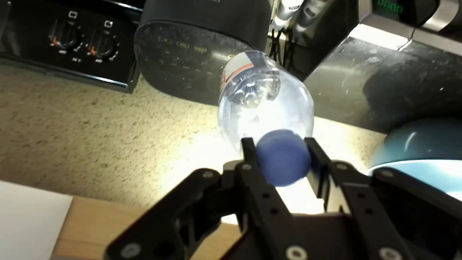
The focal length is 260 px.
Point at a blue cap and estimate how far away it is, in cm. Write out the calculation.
Pixel: (283, 154)
Opposite edges: (273, 130), (293, 183)
Size in the image = sqrt((293 - 273)^2 + (183 - 130)^2) = 57 px
Physical size: about 3.2 cm
Depth = focal length * physical size / size in the image = 260 * 3.2 / 57 = 14.6 cm
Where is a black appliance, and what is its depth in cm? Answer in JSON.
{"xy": [68, 37], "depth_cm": 53.6}
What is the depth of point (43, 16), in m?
0.558
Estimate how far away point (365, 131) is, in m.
0.788
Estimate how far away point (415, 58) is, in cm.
42.6
